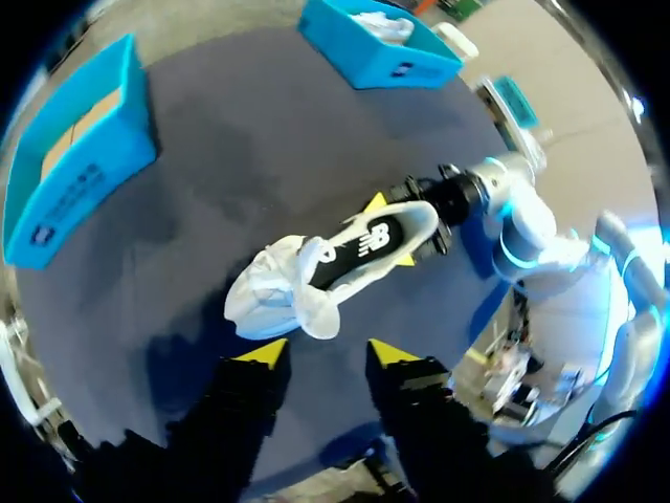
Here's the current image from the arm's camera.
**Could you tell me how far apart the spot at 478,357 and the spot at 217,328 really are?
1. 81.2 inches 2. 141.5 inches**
1. 81.2 inches

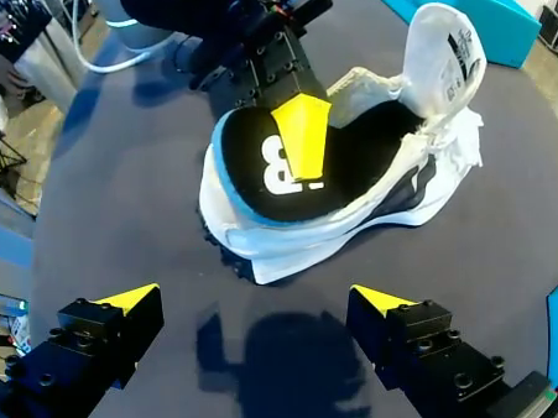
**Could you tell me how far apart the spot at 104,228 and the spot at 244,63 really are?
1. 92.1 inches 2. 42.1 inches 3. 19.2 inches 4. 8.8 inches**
4. 8.8 inches

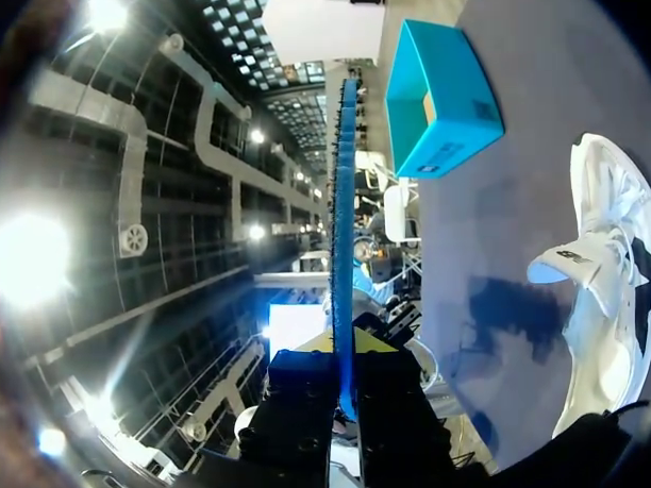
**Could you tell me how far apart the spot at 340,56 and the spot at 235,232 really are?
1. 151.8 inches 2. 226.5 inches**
2. 226.5 inches

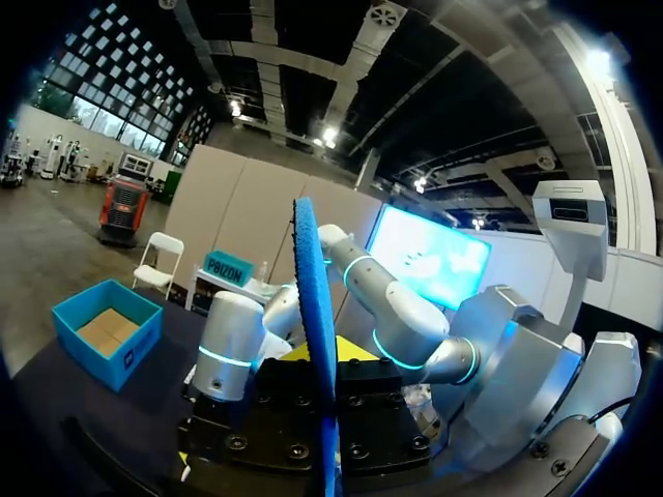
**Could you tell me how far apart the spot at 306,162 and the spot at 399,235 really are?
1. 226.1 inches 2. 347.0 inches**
1. 226.1 inches

